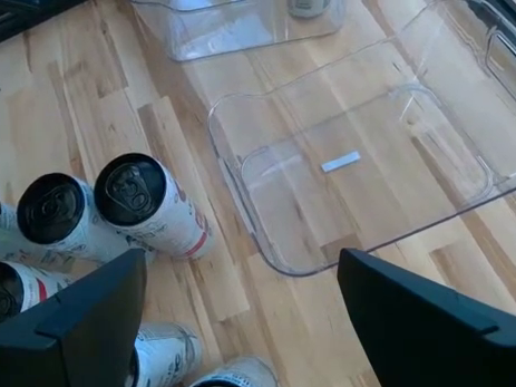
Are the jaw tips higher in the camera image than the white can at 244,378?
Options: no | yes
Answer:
yes
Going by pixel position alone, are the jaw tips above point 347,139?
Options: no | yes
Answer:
no
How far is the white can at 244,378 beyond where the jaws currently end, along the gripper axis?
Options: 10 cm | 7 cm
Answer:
7 cm
